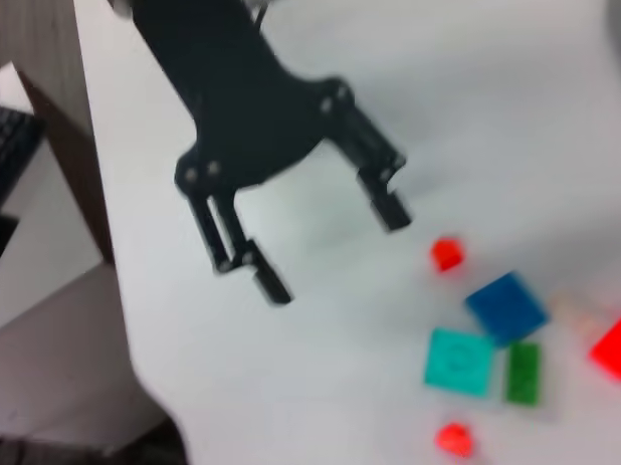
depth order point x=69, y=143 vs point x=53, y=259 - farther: point x=69, y=143
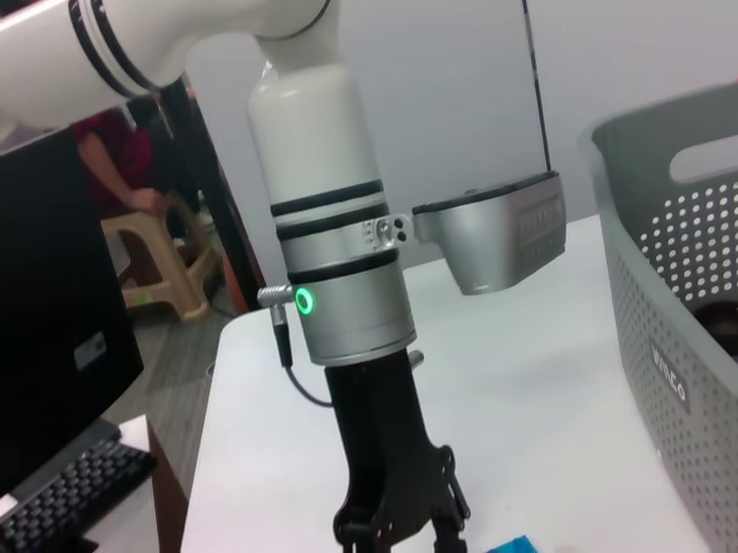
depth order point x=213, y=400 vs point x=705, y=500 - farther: point x=213, y=400
